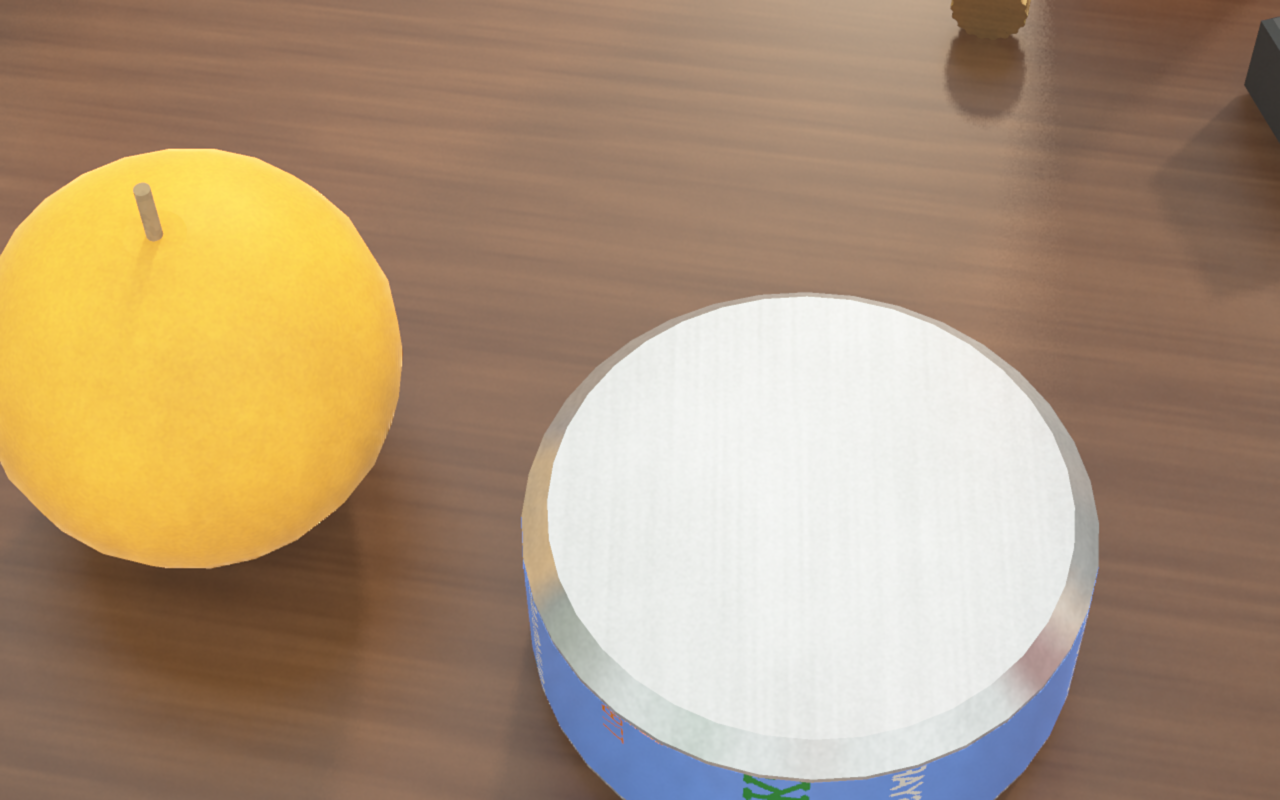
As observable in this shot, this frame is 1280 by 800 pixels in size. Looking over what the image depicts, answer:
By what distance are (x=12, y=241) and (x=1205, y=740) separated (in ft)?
0.644

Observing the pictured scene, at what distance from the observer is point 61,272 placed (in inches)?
13.86

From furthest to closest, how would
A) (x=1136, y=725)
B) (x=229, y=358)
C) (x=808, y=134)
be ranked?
1. (x=808, y=134)
2. (x=1136, y=725)
3. (x=229, y=358)

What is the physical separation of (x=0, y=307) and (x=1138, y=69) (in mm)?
214

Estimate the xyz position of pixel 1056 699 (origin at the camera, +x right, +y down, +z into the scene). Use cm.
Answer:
(6.1, 4.4, 35.4)

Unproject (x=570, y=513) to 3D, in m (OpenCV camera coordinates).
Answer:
(-0.010, 0.017, 0.354)

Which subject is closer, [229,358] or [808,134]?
[229,358]

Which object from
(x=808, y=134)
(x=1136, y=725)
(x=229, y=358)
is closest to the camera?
(x=229, y=358)

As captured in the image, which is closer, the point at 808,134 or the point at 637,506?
the point at 637,506

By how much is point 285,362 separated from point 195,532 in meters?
0.030

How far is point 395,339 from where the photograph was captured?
37.4 cm

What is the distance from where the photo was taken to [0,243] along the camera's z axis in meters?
0.432

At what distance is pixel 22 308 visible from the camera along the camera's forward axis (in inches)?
13.91

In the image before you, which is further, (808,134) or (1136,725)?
(808,134)

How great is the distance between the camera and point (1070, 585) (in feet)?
1.135

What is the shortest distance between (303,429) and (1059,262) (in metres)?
0.144

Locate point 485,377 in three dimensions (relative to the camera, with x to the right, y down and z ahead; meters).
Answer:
(-0.026, -0.004, 0.412)

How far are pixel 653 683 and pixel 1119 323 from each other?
0.408 ft

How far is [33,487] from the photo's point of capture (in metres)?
0.361

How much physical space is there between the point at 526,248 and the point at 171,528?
3.85 inches

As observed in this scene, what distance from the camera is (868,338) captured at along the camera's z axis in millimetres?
372

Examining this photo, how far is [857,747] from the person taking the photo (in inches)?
13.08

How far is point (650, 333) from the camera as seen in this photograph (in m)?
0.376
